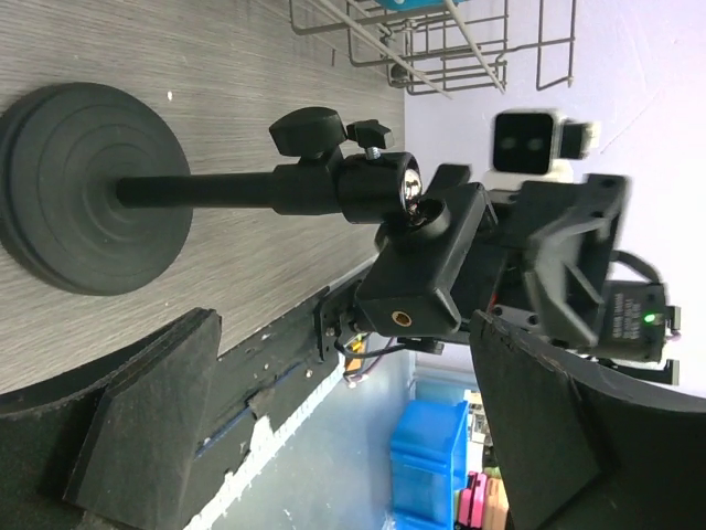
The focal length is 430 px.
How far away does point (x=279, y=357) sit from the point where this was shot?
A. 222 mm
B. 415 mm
B
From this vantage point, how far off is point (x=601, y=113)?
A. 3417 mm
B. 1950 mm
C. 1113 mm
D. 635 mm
D
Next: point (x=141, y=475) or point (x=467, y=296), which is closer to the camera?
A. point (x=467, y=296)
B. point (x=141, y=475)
B
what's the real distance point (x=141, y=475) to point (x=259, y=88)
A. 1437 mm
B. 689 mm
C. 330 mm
C
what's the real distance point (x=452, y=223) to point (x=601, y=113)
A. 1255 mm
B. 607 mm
B
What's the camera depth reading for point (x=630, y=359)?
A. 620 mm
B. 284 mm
B
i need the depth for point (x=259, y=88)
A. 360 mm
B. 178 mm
A
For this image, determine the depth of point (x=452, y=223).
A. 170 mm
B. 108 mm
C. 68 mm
A
